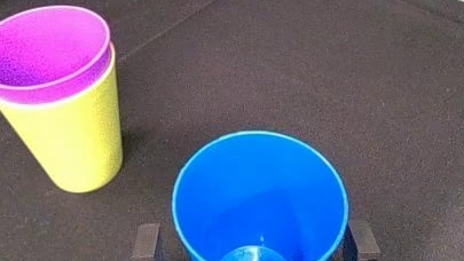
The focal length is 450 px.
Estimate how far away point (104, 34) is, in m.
0.23
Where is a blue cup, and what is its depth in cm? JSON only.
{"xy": [259, 202], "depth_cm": 21.3}
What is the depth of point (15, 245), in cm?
24.0
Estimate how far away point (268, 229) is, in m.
0.22
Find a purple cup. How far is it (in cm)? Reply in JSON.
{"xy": [42, 55], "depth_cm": 24.3}
